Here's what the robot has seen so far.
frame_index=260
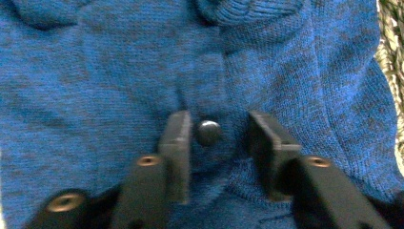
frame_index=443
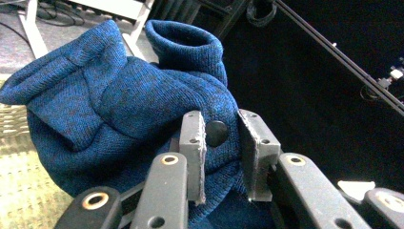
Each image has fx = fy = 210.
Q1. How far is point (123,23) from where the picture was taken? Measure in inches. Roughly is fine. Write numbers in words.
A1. Eighty-two inches.

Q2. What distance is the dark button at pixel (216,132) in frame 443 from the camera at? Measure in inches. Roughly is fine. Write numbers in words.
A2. Four inches.

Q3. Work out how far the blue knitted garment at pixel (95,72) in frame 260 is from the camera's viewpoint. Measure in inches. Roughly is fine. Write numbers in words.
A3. Four inches.

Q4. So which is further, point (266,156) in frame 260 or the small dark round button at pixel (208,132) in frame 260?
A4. The small dark round button at pixel (208,132) in frame 260.

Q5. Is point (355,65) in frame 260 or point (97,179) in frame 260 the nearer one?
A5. Point (97,179) in frame 260.

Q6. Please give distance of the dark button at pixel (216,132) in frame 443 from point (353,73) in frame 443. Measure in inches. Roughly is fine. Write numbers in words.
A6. Fifty-five inches.

